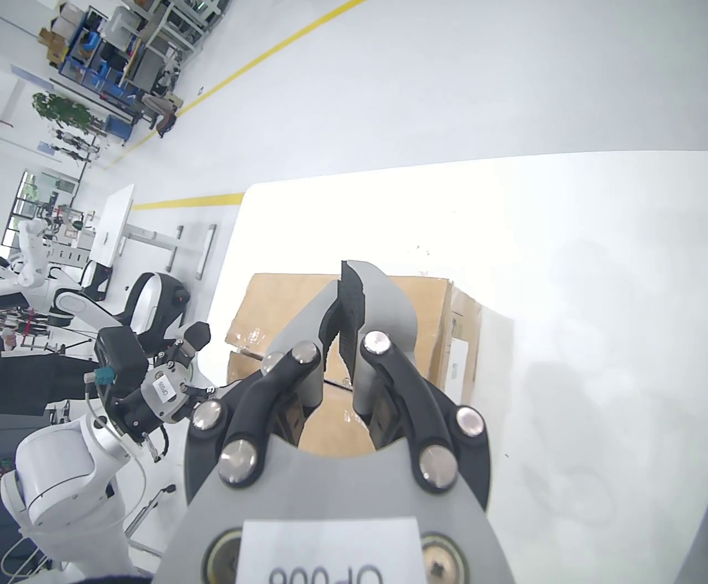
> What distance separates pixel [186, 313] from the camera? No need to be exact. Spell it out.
two hundred twenty centimetres
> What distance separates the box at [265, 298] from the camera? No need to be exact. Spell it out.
thirty-nine centimetres
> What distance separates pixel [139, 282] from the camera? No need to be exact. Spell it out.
two hundred six centimetres
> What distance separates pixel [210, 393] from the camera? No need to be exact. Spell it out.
thirty-four centimetres
